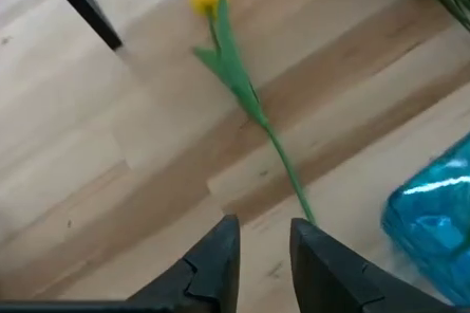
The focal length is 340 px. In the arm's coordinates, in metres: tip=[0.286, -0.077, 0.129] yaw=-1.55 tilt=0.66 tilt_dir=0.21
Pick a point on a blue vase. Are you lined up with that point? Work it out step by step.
Blue vase: pixel (469, 236)
Spot straight below the gripper: (281, 259)
Error right in the picture ≈ 0.072 m
Error up in the picture ≈ 0.001 m
Picture right, in the arm's axes = (cos(yaw), sin(yaw)) = (cos(-1.55), sin(-1.55)) = (0.021, -1.000)
Picture up, in the arm's axes = (-sin(yaw), cos(yaw)) = (1.000, 0.021)
Move = error right × picture right + error up × picture up = 0.072 × (0.021, -1.000) + 0.001 × (1.000, 0.021) = (0.003, -0.072) m
Goal = tip + move = (0.286, -0.077) + (0.003, -0.072) = (0.289, -0.149) m
Length of the move = √(0.003² + (-0.072)²) = 0.072 m
Lined up (within 0.02 m)? 0.072 ≥ 0.02, so no
